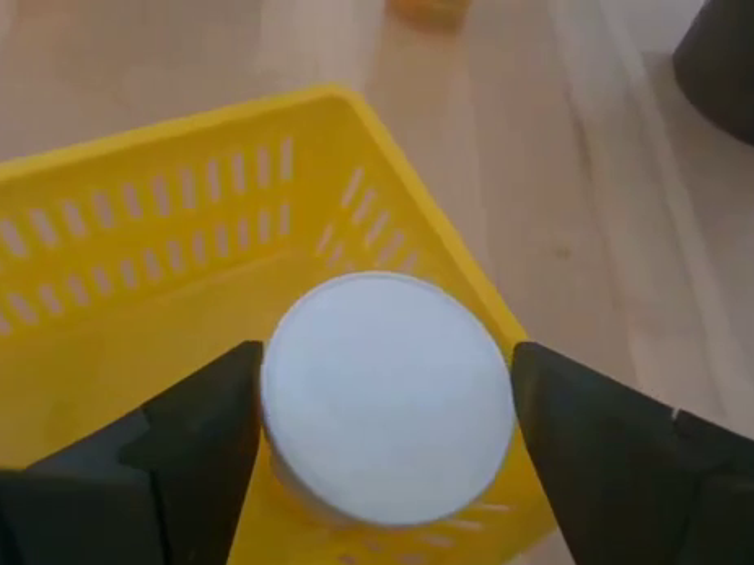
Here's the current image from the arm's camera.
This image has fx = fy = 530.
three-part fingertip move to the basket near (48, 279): 8cm to the left, 1cm up, 3cm forward
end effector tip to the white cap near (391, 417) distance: 2cm
